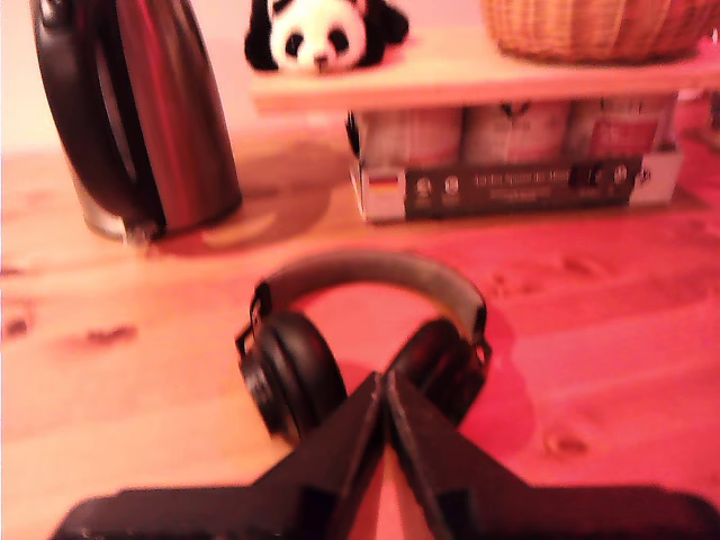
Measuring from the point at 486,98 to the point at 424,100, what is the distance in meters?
0.05

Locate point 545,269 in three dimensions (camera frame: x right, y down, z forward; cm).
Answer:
(14.1, -0.9, 41.8)

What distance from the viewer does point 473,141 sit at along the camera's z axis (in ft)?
1.55

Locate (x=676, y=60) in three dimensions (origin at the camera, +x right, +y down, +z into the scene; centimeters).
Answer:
(26.4, -19.2, 44.4)

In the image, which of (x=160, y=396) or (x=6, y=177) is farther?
(x=6, y=177)

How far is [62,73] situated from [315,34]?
183 mm

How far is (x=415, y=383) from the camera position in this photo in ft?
0.76

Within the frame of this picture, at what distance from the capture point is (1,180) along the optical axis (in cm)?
59.1

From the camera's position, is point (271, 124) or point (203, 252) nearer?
point (203, 252)

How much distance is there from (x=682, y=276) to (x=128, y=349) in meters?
0.42

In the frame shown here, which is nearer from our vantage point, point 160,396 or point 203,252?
point 160,396

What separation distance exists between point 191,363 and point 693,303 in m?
0.36

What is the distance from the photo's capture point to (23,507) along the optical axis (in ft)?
0.81

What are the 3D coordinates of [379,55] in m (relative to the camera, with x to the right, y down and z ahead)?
(0.006, -0.199, 0.452)

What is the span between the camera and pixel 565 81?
409 millimetres

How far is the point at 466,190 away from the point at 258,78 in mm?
209

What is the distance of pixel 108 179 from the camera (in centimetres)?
38.9

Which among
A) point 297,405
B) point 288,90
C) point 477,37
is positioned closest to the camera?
point 297,405

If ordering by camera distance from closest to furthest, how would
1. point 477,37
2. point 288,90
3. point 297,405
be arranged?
point 297,405 → point 288,90 → point 477,37

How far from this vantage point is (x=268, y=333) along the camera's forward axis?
0.26 meters

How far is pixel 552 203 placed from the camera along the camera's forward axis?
49.3 cm

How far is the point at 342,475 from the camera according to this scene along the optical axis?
8.2 cm

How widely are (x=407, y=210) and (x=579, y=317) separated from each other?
19.3 centimetres
